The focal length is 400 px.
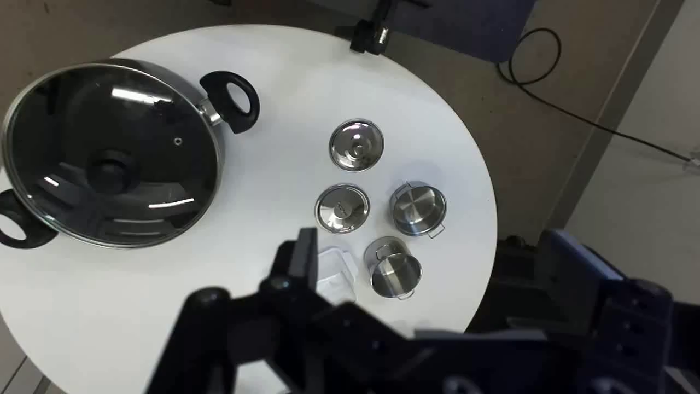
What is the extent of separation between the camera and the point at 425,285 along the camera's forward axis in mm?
817

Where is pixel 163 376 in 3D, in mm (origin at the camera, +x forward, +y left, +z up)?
(81, 38, -36)

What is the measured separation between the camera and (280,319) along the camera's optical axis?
10.7 cm

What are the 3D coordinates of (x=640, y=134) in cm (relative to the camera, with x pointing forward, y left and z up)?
(142.7, -102.6, 22.9)

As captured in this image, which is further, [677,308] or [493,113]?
[493,113]

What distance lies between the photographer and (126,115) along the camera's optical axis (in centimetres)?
53.5

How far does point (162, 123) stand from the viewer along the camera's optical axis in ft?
1.784

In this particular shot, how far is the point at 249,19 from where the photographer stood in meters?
1.248

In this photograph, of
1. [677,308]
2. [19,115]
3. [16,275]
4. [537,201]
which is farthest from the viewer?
[537,201]

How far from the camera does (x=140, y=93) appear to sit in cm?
52.7

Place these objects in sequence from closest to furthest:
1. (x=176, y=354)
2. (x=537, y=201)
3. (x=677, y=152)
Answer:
(x=176, y=354)
(x=677, y=152)
(x=537, y=201)

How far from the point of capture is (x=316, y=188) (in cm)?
69.0

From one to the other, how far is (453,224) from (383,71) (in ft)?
1.047

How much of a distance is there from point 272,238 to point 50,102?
372 mm

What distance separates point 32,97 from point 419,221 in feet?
1.918

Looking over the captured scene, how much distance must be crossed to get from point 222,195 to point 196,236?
0.091 metres

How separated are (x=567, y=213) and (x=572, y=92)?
49.5 cm

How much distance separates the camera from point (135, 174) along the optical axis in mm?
517

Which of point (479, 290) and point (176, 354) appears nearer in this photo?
point (176, 354)

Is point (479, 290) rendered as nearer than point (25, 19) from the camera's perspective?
Yes

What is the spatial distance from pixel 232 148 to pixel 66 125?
0.718 feet

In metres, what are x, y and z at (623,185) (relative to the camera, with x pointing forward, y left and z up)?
(1.459, -0.986, 0.049)

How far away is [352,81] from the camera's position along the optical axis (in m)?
0.624
